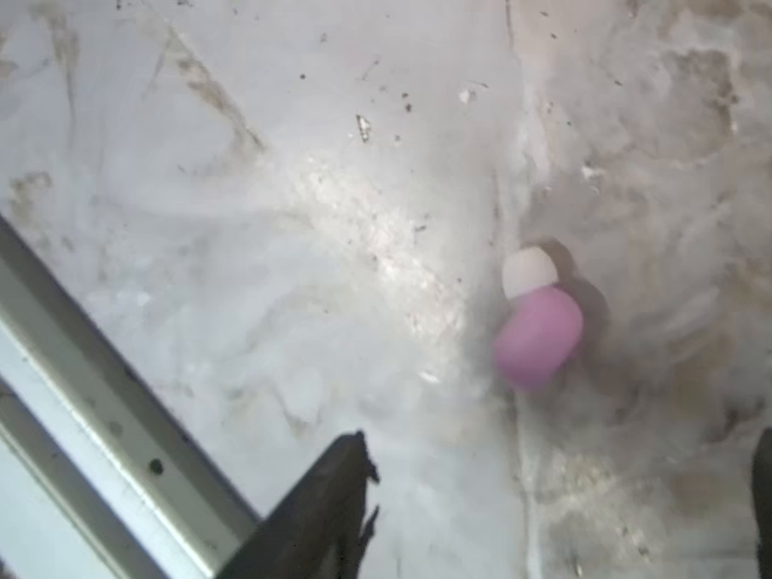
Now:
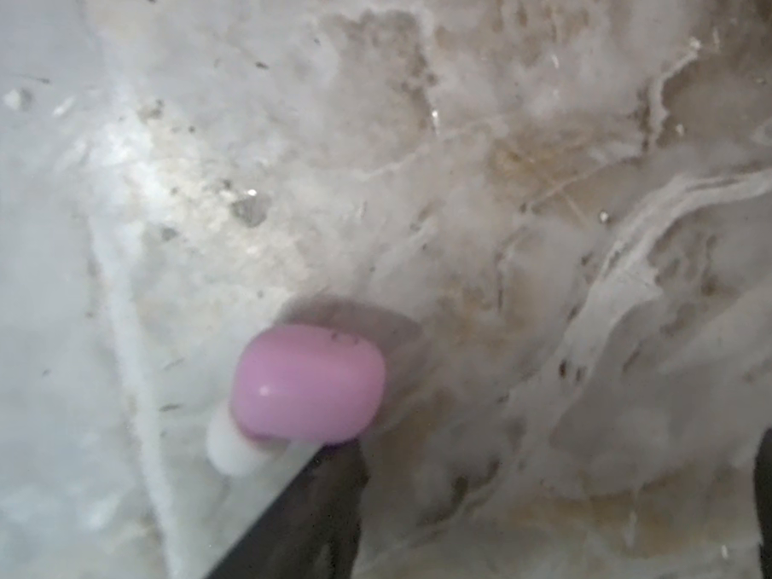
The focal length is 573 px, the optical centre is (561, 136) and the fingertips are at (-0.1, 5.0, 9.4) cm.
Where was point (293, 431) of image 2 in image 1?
[613, 350]
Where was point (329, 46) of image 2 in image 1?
[665, 72]
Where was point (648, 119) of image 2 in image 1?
out of view
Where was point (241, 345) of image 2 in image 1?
[585, 280]
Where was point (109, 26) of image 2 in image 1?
[526, 52]
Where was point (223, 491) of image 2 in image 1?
[560, 386]
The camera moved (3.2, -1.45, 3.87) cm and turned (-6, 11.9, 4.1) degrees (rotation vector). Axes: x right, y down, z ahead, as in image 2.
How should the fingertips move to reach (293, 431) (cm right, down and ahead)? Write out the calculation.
Same point in image 1: (613, 350)
Lens distortion: small
With the camera's turn undone = (613, 350) rotated by (6, -11.9, -4.1) degrees = (506, 284)
Shift in x = 506 - 293 = 213 px
Pixels from centre = 506 - 561 = -55 px
Depth = (focal length × move right - pixels from centre × move ahead) / shift = (573 × 3.2 - (-55) × 3.87) / 213 = (1833.6 - (-212.85)) / 213 = 2046.45 / 213 = 9.6 cm
Right of the camera ≈ -4.5 cm
Down from the camera ≈ 4.6 cm
From the fingertips = (right, down, depth) - fingertips = (-4.5, 4.6, 9.6) - (-0.1, 5.0, 9.4) = (-4.4, -0.4, 0.2) cm
If I closed now, would that point be between the fingertips? maybe
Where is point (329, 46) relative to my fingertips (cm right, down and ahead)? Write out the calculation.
Same point in image 1: (665, 72)
Lens distortion: small
With the camera's turn undone = (665, 72) rotated by (6, -11.9, -4.1) degrees = (539, 8)
Shift in x = 539 - 329 = 210 px
Pixels from centre = 539 - 561 = -22 px
Depth = (focal length × move right - pixels from centre × move ahead) / shift = (573 × 3.2 - (-22) × 3.87) / 210 = (1833.6 - (-85.14)) / 210 = 1918.74 / 210 = 9.1 cm
Right of the camera = (x - centre x) × depth / focal length = (329 - 561) × 9.1 / 573 = -3.7 cm
Down from the camera = (y - centre y) × depth / focal length = (46 - 136) × 9.1 / 573 = -1.4 cm
From the fingertips = (right, down, depth) - fingertips = (-3.7, -1.4, 9.1) - (-0.1, 5.0, 9.4) = (-3.6, -6.4, -0.3) cm
If I closed now, would that point be between the fingertips? no
